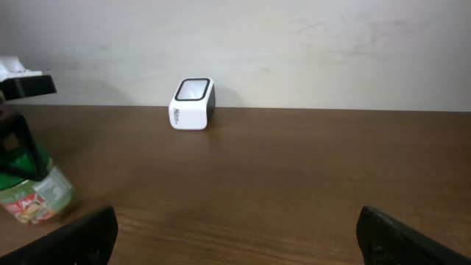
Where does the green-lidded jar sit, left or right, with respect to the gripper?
Left
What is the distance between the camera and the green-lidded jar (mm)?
285 mm
